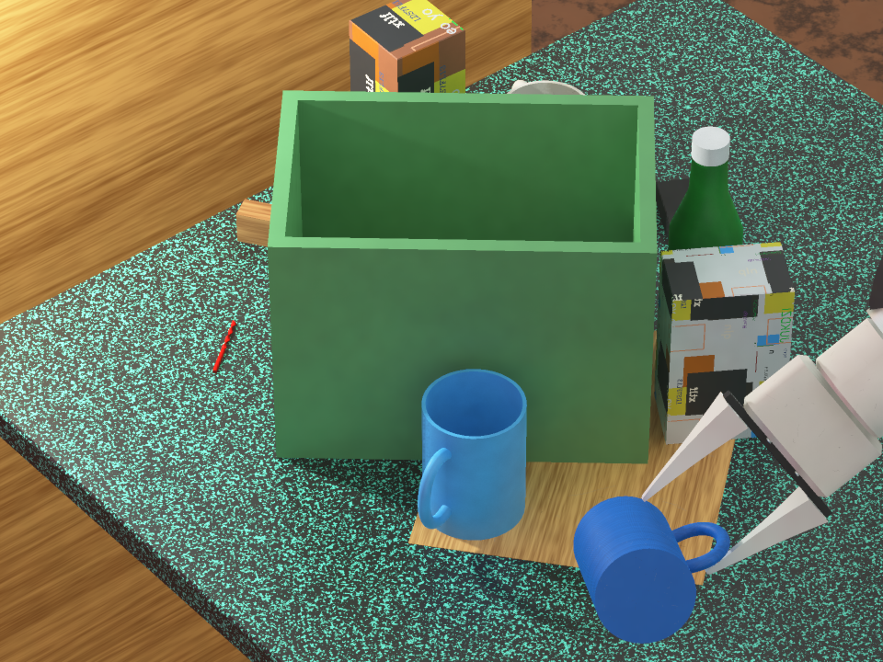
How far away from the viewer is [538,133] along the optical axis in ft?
10.222

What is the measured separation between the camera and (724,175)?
3055mm

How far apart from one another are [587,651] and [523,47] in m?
1.089

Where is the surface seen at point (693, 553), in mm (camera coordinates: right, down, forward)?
(198, 174, 3016)

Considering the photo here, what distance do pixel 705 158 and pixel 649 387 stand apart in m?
0.186

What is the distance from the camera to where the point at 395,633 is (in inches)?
116.16

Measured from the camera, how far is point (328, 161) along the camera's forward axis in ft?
10.303

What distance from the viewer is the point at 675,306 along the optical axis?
9.895ft

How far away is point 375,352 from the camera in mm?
3026

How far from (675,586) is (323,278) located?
416 millimetres

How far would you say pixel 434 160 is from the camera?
3.137 metres

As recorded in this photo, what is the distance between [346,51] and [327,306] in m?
0.753

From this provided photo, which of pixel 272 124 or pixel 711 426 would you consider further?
pixel 272 124

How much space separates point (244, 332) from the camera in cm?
322.1

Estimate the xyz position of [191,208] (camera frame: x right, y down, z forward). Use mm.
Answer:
(-239, -118, 3675)

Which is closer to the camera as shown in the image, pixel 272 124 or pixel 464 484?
pixel 464 484

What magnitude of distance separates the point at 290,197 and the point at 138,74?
54.6cm

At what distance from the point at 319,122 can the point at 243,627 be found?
16.98 inches

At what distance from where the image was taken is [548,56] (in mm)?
3514

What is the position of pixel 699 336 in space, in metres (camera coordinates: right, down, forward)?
(0.204, 0.004, 3.039)

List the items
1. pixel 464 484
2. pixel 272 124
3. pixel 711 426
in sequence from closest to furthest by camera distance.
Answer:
pixel 711 426 < pixel 464 484 < pixel 272 124

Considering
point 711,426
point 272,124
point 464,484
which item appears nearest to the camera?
point 711,426
